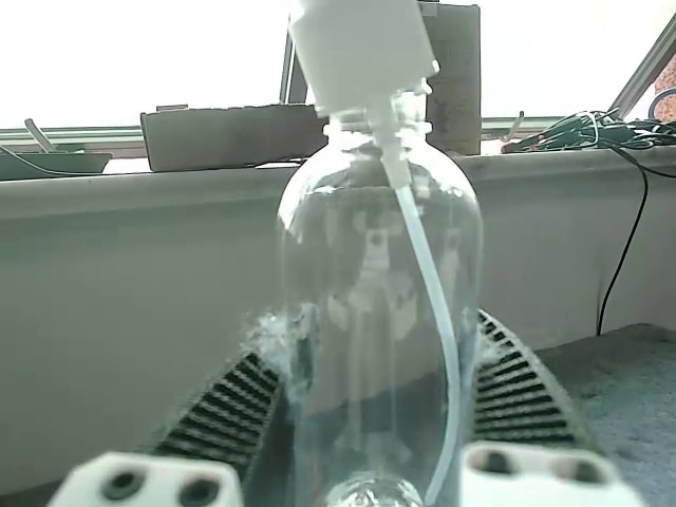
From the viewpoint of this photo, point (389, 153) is 10.0 cm away.
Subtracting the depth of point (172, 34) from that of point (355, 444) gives -65.0 cm.
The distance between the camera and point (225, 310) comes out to 47.3 cm.
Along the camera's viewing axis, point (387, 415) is 11.1 cm out.
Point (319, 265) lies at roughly 10.5 cm from the camera.
